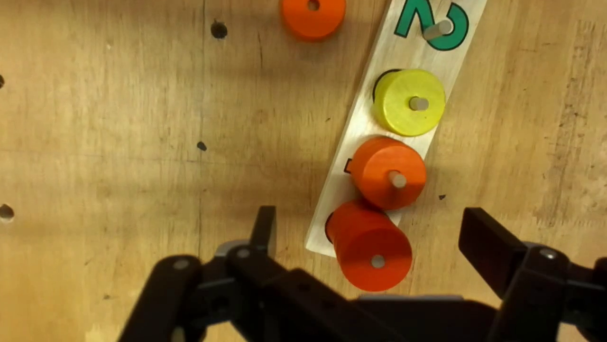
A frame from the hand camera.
**The point at <417, 168> — depth? No need to be exact. Say it as you would aloud.**
nineteen centimetres

**The point at <418, 259> — depth? No need to be exact. Say it as you would aloud.**
twenty-five centimetres

**The point at <187, 49> — depth? No need to be exact. Say it as you would aloud.**
twenty-one centimetres

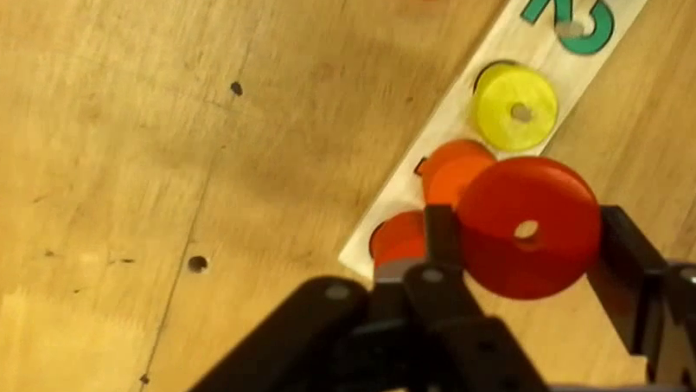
**The peg board seen at <508, 43> — depth? No need to be exact. Say it as you would aloud.**
twenty-eight centimetres

**The red-looking disc seen at <530, 193> — depth? No need to be exact. Say it as you would aloud.**
fifteen centimetres

**The point at <140, 77> — depth? No need to be exact. Say it as you would aloud.**
thirty centimetres

